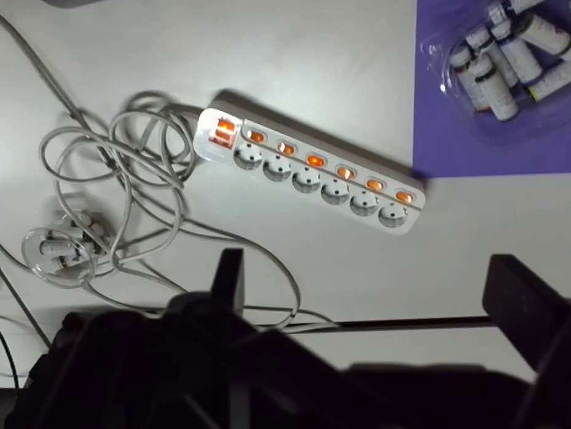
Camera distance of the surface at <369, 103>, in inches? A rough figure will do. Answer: 23 inches
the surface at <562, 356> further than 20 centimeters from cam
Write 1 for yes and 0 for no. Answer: 0
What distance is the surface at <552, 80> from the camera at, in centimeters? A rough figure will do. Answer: 50 centimeters
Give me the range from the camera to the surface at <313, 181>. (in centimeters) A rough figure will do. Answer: 61 centimeters
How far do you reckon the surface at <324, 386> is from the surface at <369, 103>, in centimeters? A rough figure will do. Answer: 53 centimeters
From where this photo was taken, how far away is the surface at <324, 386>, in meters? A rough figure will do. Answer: 0.08 meters
